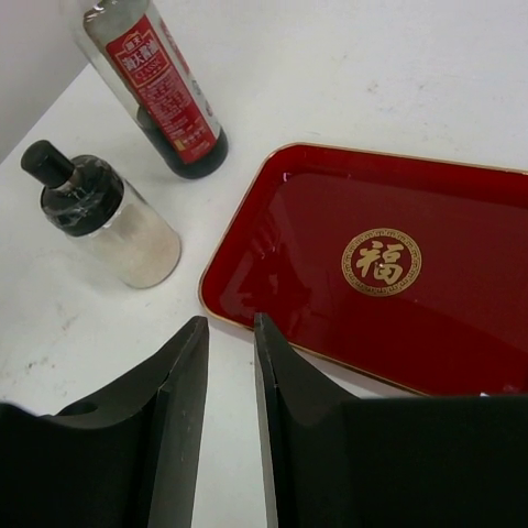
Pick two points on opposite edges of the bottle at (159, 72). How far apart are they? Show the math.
Real size ≈ 6.1 cm
Edges: (117, 97), (184, 59)
Size in pixels = √((184 - 117)² + (97 - 59)²) = 77 px
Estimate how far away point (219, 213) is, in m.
0.391
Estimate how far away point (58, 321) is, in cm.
39.9
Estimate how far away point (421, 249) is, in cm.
30.6
